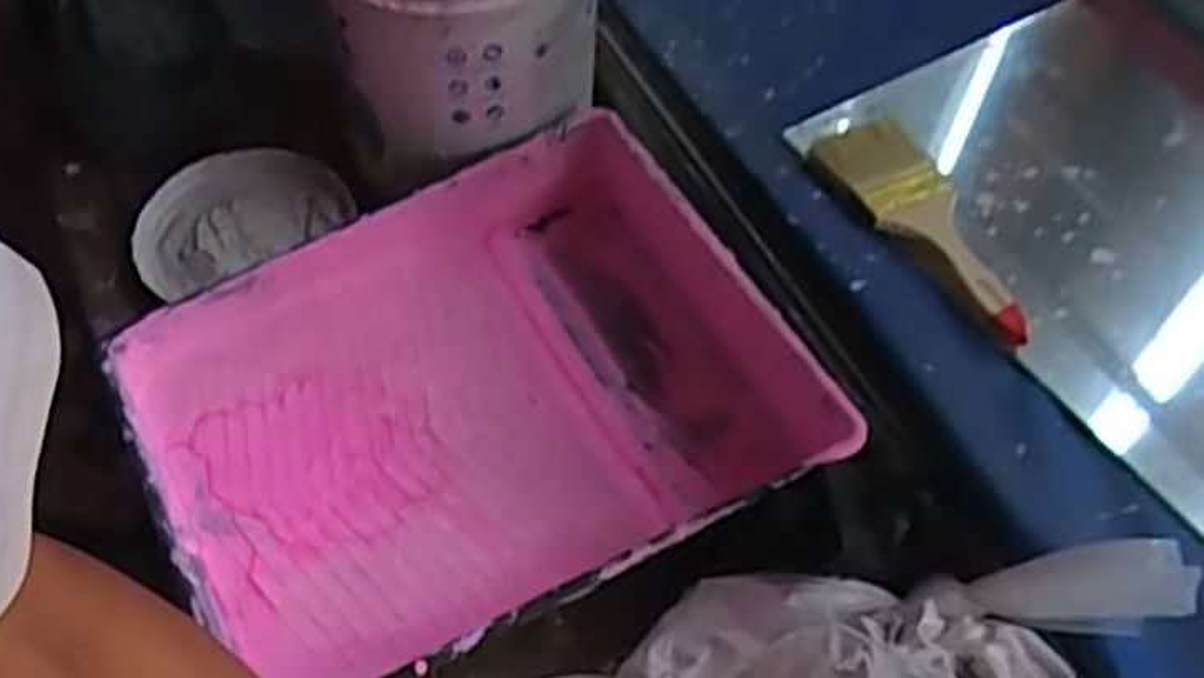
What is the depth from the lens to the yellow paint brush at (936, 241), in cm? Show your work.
Edge pixels: (820, 136), (1027, 343)
Actual size across the line of sight ~ 18.2 cm
Size in the image = sqrt((1027 - 820)**2 + (343 - 136)**2) = 293 px
Focal length ~ 1100 px
Distance = focal length * actual size / size in the image = 1100 * 18.2 / 293 = 68.3 cm
